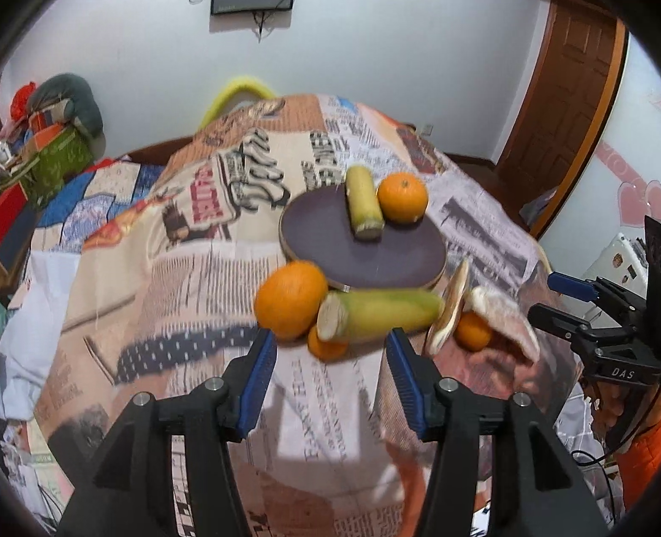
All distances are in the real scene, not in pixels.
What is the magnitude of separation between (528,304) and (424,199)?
19.6cm

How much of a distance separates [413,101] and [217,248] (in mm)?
1728

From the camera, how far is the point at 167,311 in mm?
198

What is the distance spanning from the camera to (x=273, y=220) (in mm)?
299

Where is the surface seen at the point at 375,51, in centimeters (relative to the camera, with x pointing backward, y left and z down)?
(-108.6, -25.3, -124.7)

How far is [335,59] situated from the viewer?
1.092 m

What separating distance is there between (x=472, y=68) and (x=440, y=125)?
1.809 feet

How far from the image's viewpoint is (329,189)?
33.5 cm

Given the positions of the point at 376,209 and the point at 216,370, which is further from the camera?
the point at 376,209

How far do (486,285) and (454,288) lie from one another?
0.088 metres

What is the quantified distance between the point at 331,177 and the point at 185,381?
0.358m

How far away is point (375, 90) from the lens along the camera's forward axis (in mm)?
1305

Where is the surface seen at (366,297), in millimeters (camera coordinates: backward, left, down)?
(-179, -25, 20)

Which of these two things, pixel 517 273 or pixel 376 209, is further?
pixel 517 273

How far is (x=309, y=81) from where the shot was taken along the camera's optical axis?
1174 millimetres

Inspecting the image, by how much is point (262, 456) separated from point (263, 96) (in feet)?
4.929

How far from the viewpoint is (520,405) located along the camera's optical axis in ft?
0.181

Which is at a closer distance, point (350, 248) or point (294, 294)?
point (294, 294)

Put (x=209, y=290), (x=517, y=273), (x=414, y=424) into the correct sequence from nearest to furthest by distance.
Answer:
(x=414, y=424)
(x=209, y=290)
(x=517, y=273)

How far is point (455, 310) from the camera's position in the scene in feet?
0.654

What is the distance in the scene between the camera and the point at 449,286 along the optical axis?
0.231m

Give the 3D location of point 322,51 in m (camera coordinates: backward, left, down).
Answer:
(-1.037, 0.049, -1.171)

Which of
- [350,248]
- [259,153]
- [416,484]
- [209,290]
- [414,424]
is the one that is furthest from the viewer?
[259,153]
